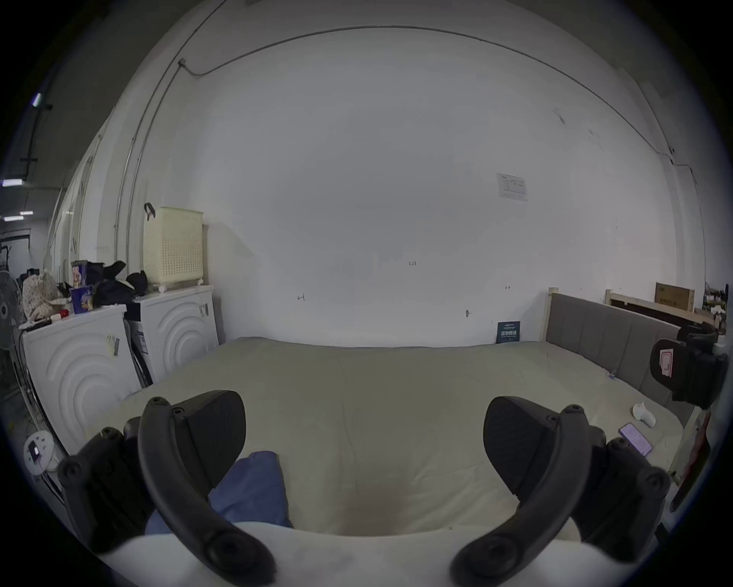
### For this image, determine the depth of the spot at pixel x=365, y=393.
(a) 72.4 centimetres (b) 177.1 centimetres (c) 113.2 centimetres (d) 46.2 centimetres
(a) 72.4 centimetres

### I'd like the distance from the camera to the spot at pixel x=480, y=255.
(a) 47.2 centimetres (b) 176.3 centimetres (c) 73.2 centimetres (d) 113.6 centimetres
(d) 113.6 centimetres

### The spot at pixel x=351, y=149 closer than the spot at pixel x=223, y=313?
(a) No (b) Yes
(b) Yes

